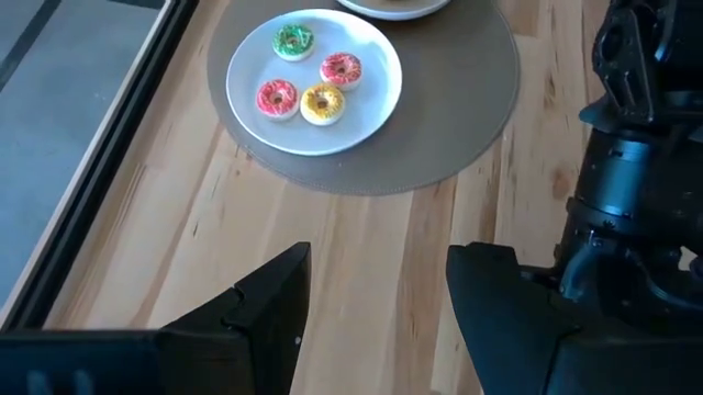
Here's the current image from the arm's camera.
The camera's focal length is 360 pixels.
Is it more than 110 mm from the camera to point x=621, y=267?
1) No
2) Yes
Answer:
2
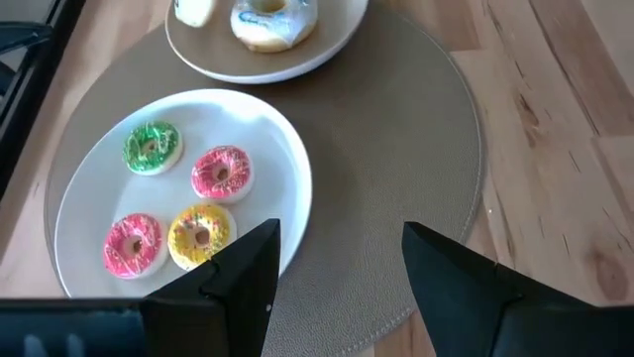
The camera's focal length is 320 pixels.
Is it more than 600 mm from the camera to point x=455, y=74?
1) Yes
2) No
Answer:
2
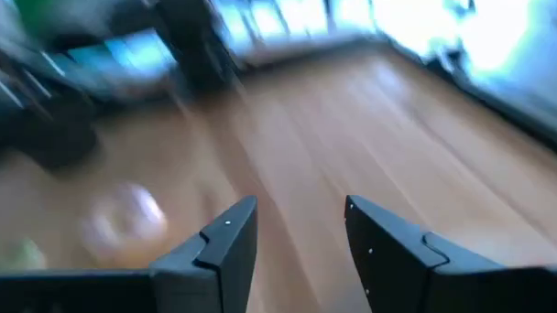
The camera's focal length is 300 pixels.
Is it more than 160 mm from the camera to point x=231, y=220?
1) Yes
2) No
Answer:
2
